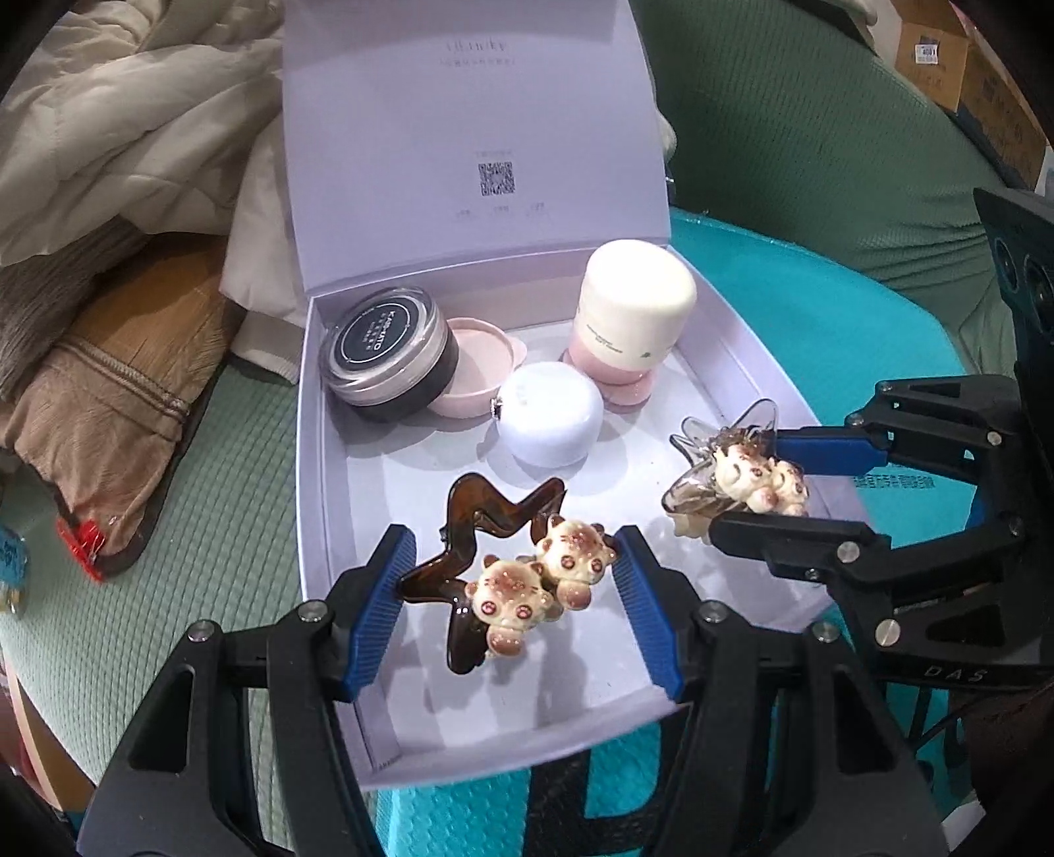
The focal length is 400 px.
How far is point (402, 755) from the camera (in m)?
0.12
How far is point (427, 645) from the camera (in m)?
0.15
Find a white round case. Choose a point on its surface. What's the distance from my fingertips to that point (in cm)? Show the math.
Where the fingertips would meet: pixel (509, 530), depth ≈ 13.1 cm
White round case: pixel (551, 422), depth ≈ 18.1 cm
Ahead = object depth - fingertip depth = 18.1 - 13.1 = 5.0 cm
Right of the fingertips ≈ 1.8 cm
Down from the fingertips ≈ -3.6 cm
Total distance = √(ahead² + right² + down²) = √(5.0² + 1.8² + (-3.6)²) = 6.4 cm
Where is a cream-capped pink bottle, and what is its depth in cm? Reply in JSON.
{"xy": [630, 310], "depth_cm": 17.7}
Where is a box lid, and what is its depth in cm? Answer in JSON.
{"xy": [468, 132], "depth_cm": 19.3}
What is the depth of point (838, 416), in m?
0.23
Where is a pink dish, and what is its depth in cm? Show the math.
Location: (478, 370)
Edge pixels: (469, 418), (490, 324)
Size in pixels = √((490 - 469)² + (418 - 324)²) = 96 px
Physical size ≈ 5.1 cm
Distance = focal length · physical size / size in pixels = 400 · 5.1 / 96 = 21.2 cm
